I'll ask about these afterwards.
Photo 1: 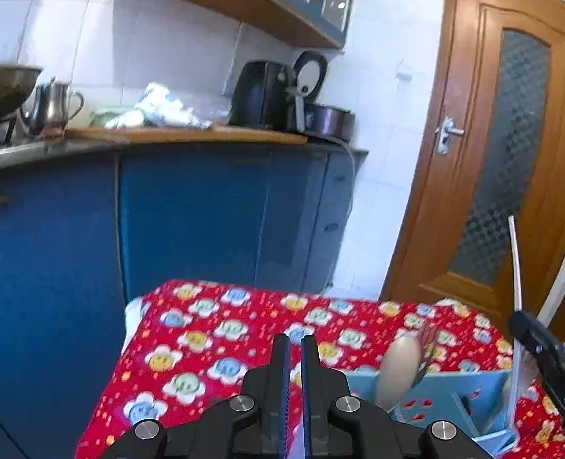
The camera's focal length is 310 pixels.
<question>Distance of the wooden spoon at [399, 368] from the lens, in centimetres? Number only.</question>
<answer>17.6</answer>
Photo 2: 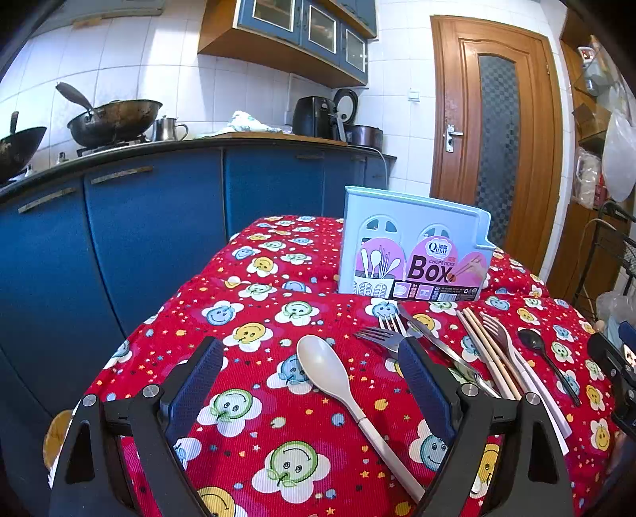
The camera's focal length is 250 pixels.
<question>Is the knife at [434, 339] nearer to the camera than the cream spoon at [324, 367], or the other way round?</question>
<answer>cream spoon</answer>
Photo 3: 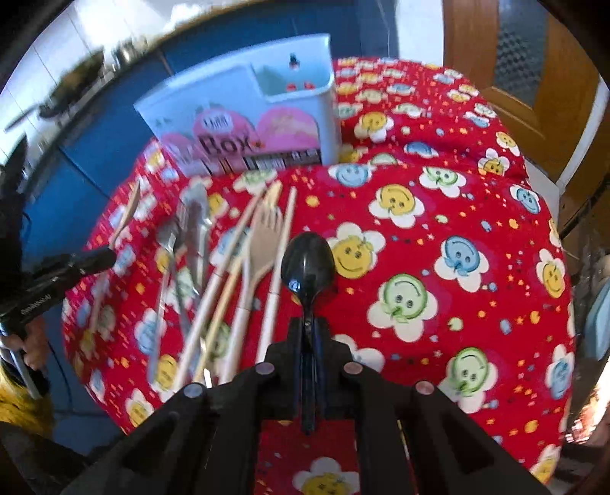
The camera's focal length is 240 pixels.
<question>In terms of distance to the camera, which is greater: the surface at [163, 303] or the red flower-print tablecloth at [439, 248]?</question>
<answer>surface at [163, 303]</answer>
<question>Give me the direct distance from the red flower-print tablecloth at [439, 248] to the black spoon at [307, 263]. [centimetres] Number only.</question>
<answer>8.7</answer>
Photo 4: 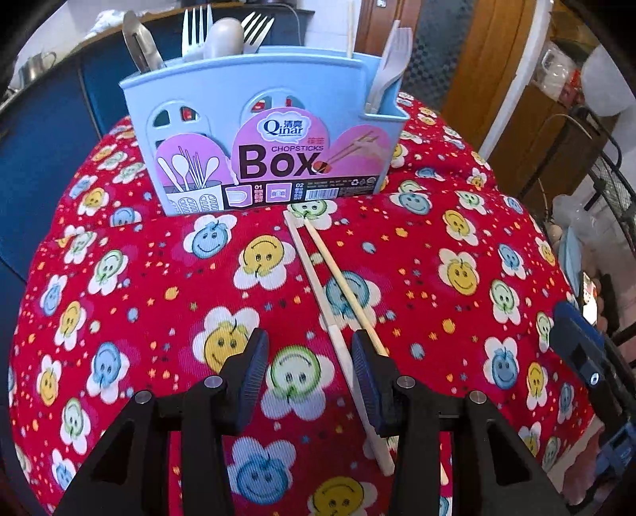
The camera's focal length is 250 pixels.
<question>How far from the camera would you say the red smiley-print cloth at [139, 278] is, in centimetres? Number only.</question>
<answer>13.6</answer>
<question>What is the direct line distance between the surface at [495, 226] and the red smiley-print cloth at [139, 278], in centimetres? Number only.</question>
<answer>30.3</answer>
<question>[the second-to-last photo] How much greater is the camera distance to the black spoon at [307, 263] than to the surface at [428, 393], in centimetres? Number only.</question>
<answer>6.4</answer>
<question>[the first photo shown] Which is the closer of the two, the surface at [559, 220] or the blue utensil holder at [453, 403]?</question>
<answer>blue utensil holder at [453, 403]</answer>
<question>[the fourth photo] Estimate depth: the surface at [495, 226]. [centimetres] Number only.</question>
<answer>18.9</answer>
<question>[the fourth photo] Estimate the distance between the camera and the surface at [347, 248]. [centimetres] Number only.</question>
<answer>16.0</answer>
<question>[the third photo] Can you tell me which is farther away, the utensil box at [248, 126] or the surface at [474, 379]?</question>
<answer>utensil box at [248, 126]</answer>
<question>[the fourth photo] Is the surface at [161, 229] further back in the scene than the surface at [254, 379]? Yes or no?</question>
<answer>Yes.</answer>
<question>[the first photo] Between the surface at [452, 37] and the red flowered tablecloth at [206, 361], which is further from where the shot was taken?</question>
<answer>surface at [452, 37]</answer>
